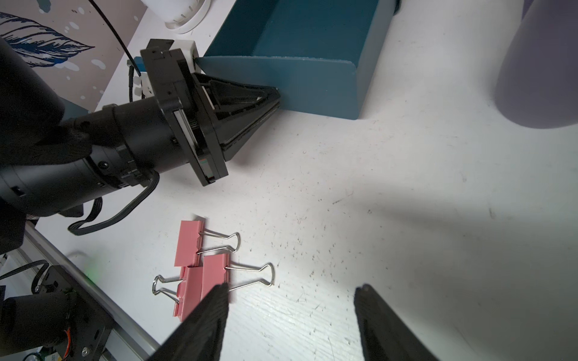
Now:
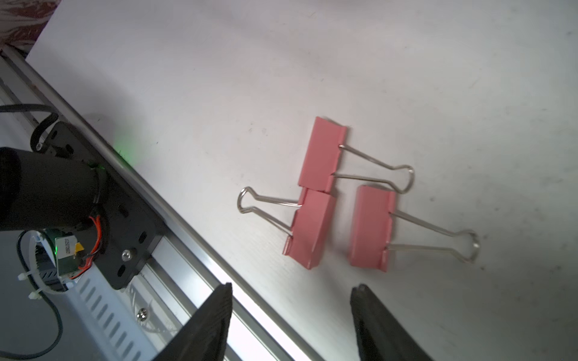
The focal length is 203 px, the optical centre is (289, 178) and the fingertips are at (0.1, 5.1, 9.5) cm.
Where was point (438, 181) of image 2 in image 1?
[252, 237]
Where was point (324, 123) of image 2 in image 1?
[186, 222]
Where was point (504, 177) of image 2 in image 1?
[281, 225]
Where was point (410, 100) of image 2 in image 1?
[235, 192]
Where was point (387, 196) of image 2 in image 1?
[221, 257]
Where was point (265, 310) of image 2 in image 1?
out of view
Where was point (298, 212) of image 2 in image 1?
[180, 284]
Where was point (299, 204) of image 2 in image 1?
[181, 278]
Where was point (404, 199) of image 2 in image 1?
[237, 254]
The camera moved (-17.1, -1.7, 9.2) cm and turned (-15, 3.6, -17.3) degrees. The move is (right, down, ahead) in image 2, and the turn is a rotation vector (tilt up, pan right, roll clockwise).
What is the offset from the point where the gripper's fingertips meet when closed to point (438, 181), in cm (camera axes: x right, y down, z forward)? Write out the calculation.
In image 1: (252, 237)
Lens distortion: small
Corrected for the turn = (252, 237) rotated by (15, -3.6, 17.3) degrees = (232, 168)
Parallax in x = 232 - 438 = -206 px
Pixels from centre = 232 - 289 = -57 px
Depth = (focal length × move right - pixels from centre × move ahead) / parallax = (203 × (-17.1) - (-57) × 9.2) / (-206) = (-3471.3 - (-524.4)) / (-206) = -2946.9 / (-206) = 14.3 cm
Right of the camera = (x - centre x) × depth / focal length = (438 - 289) × 14.3 / 203 = 10.5 cm
Down from the camera = (y - centre y) × depth / focal length = (181 - 178) × 14.3 / 203 = 0.2 cm
Offset = (right, down, depth) - fingertips = (10.5, 0.2, 14.3) - (0.1, 5.1, 9.5) = (10.4, -4.9, 4.8) cm
Would closing now pinch that exact spot? no
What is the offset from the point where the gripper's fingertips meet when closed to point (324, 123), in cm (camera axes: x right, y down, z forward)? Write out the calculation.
In image 1: (186, 222)
Lens distortion: small
Corrected for the turn = (186, 222) rotated by (15, -3.6, 17.3) degrees = (169, 134)
Parallax in x = 169 - 324 = -155 px
Pixels from centre = 169 - 289 = -120 px
Depth = (focal length × move right - pixels from centre × move ahead) / parallax = (203 × (-17.1) - (-120) × 9.2) / (-155) = (-3471.3 - (-1104)) / (-155) = -2367.3 / (-155) = 15.3 cm
Right of the camera ≈ 2.6 cm
Down from the camera ≈ -3.9 cm
Offset = (right, down, depth) - fingertips = (2.6, -3.9, 15.3) - (0.1, 5.1, 9.5) = (2.5, -9.0, 5.8) cm
Would closing now pinch that exact spot? no
